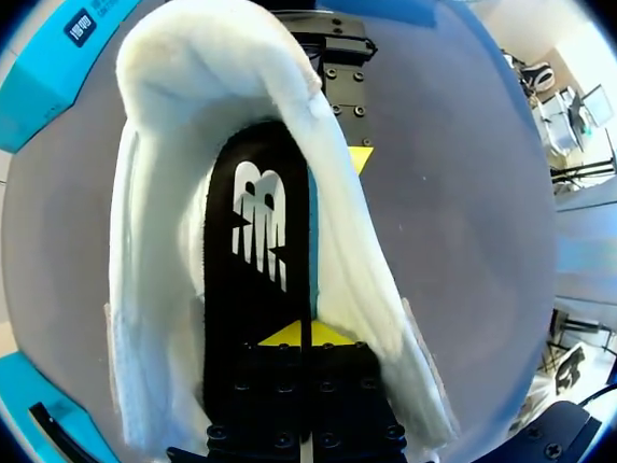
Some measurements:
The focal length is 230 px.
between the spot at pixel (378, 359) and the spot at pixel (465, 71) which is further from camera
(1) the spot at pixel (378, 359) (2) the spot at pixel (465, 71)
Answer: (2)
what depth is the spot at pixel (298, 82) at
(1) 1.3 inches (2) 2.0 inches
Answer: (2)
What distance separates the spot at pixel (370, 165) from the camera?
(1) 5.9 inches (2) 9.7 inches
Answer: (1)
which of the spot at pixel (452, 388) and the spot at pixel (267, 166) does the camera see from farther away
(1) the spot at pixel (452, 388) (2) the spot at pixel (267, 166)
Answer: (1)
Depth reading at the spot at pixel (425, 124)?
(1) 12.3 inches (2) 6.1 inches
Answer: (2)
